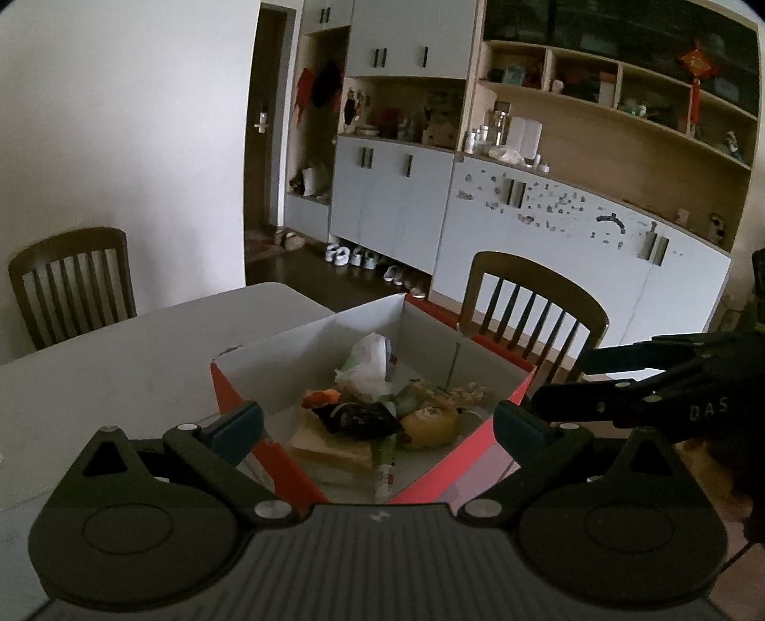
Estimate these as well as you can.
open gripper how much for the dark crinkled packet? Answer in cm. 3.7
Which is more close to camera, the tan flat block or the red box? red box
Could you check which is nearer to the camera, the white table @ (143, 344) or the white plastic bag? white plastic bag
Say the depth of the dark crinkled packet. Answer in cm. 32.3
